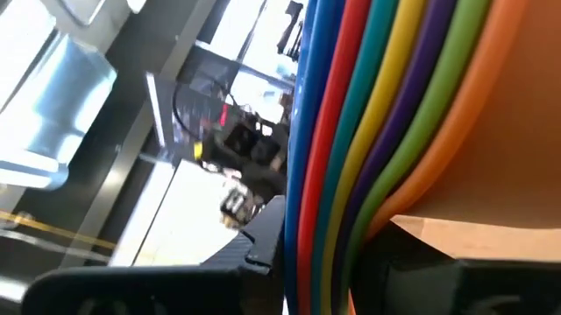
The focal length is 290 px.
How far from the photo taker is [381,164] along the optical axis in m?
0.060

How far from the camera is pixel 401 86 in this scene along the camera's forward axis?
0.177 ft

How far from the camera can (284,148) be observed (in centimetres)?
37.0

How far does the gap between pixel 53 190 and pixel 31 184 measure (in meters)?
0.584

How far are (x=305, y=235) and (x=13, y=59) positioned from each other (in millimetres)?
2907

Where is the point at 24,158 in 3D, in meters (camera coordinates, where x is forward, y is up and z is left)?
(2.359, 0.000, 2.205)

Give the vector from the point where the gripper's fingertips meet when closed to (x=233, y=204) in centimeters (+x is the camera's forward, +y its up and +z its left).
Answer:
(25.1, -4.0, 7.7)

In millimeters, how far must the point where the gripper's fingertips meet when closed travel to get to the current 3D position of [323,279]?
38

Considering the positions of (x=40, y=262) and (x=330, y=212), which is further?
(x=40, y=262)

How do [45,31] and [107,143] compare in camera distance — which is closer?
[45,31]

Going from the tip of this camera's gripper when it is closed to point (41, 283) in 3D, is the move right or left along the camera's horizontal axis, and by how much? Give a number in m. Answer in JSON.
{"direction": "left", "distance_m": 0.040}

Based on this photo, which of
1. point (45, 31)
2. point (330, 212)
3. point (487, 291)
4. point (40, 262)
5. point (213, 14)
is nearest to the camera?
point (487, 291)

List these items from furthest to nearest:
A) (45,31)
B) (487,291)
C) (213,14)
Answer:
(213,14), (45,31), (487,291)

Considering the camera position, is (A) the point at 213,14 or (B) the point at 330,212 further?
(A) the point at 213,14

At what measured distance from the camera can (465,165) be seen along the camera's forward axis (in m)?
0.065

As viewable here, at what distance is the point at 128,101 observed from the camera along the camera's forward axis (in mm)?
3263

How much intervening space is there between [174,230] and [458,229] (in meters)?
3.079

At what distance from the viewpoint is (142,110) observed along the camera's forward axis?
3269 millimetres

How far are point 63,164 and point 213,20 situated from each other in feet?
7.638

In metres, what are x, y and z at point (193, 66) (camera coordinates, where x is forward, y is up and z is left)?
(3.378, 1.103, 1.107)

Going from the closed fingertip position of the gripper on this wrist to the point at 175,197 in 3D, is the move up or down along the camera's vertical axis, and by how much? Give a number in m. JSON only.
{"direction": "down", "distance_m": 0.397}

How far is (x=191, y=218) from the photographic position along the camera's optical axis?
9.896 feet

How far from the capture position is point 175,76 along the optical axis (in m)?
3.328

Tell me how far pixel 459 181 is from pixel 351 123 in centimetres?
3.2

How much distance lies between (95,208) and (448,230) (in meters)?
3.594

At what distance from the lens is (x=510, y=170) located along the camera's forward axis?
65mm

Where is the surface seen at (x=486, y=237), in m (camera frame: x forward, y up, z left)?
(0.256, -0.072, -0.184)
